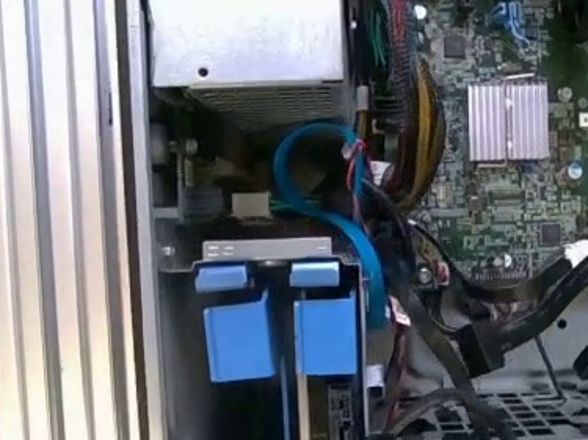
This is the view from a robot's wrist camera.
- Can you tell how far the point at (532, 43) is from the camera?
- 33.5 cm
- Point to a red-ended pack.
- Not in the image
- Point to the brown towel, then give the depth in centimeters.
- Not in the image
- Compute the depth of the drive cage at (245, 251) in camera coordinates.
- 21.5 cm
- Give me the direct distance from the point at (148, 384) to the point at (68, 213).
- 20.7 cm
